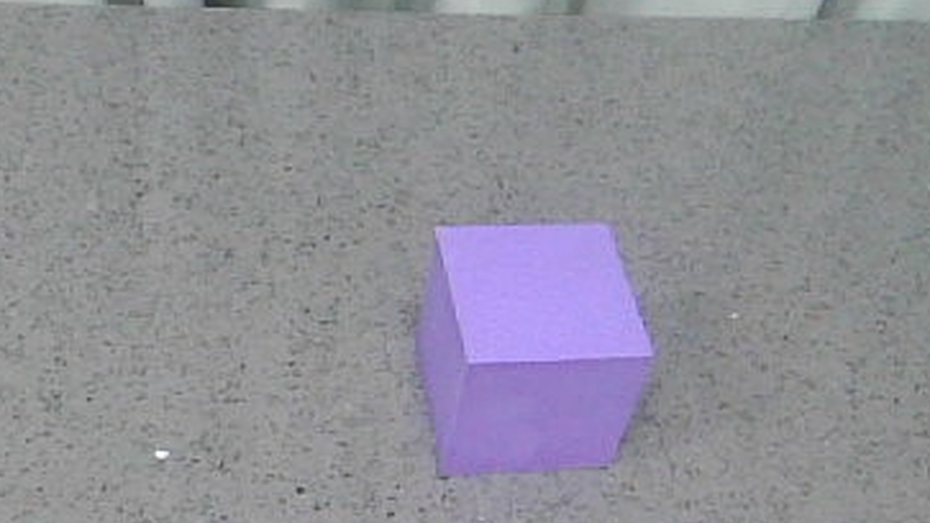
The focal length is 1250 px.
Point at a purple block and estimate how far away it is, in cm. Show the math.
Position in the image: (534, 347)
Edge pixels: (533, 227), (537, 471)
Span in pixels = sqrt((537 - 533)**2 + (471 - 227)**2) = 244 px
Physical span ~ 8.3 cm
Depth = focal length * physical span / span in pixels = 1250 * 8.3 / 244 = 42.5 cm
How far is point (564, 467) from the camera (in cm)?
43.4
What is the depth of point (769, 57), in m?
0.60
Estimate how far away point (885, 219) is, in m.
0.54
